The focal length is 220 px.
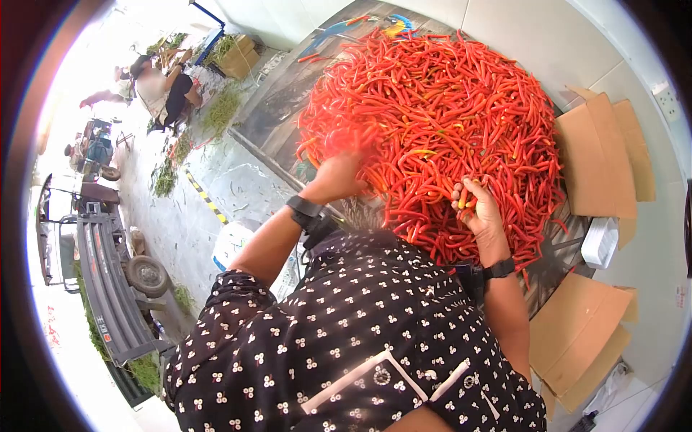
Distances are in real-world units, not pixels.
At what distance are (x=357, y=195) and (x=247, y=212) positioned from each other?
3.508ft

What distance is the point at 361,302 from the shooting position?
190 mm

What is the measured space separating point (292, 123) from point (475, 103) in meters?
0.454

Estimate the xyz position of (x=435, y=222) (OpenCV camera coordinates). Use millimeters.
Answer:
(149, -12, 461)

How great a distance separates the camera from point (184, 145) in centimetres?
135.6

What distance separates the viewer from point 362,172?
45.3 centimetres

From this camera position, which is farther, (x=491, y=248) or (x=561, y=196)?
(x=561, y=196)

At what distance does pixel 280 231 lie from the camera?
31.7cm

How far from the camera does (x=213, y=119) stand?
4.379 ft

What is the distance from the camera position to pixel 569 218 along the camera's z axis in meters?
0.421

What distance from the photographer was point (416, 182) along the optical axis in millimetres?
440

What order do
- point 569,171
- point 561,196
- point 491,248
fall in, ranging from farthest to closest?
point 561,196, point 569,171, point 491,248

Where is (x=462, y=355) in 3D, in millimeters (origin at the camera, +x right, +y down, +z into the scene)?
(88, 116, 164)

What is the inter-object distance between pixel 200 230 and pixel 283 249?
59.67 inches

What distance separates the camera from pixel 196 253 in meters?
1.316

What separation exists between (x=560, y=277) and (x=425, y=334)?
560 mm

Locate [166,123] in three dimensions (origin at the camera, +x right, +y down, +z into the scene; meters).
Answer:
(-2.099, -1.115, 1.401)

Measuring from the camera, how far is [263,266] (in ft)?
1.010

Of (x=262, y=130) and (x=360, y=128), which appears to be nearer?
(x=360, y=128)

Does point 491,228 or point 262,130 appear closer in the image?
point 491,228

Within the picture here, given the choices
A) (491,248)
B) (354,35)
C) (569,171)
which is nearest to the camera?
(491,248)

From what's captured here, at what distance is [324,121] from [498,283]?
494 millimetres

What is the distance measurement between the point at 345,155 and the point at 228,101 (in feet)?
5.391
